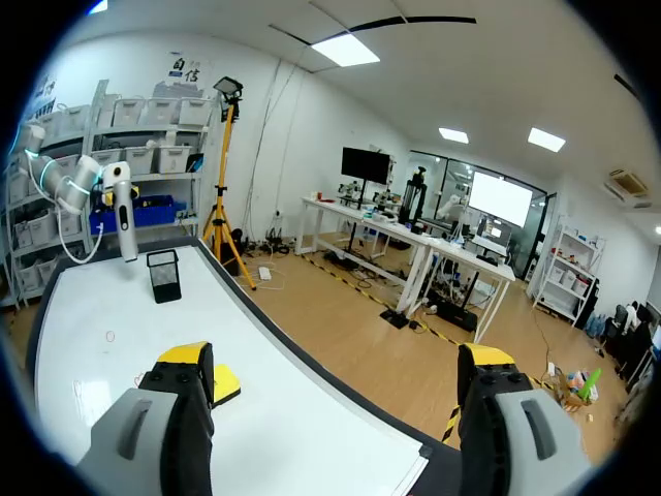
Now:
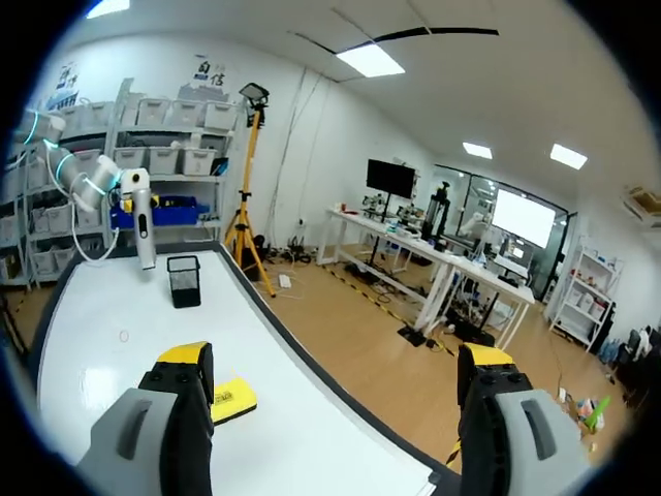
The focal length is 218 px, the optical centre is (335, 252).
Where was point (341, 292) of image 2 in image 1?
[321, 280]
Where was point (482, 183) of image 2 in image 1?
[460, 167]
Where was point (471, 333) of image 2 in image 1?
[453, 312]
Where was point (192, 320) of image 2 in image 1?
[175, 315]
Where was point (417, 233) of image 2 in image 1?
[394, 217]
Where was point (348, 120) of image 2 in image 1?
[322, 109]
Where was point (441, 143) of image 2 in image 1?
[416, 129]
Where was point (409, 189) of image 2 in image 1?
[384, 175]
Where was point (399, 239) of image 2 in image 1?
[376, 224]
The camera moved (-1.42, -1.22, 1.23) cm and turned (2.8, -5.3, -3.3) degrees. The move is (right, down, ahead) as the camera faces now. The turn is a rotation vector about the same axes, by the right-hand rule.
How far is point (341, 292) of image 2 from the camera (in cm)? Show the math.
Same point in image 1: (321, 280)
Lens distortion: small
Without the rotation = (321, 280) rotated by (-2.8, 5.3, 3.3) degrees = (339, 291)
Parallax in x = 339 − 341 = -2 px, too small to triangulate
Depth by eye ≈ 226.2 cm
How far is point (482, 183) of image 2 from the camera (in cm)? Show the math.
Same point in image 1: (460, 167)
Lens distortion: too large to triangulate
Depth by eye ≈ 442.9 cm
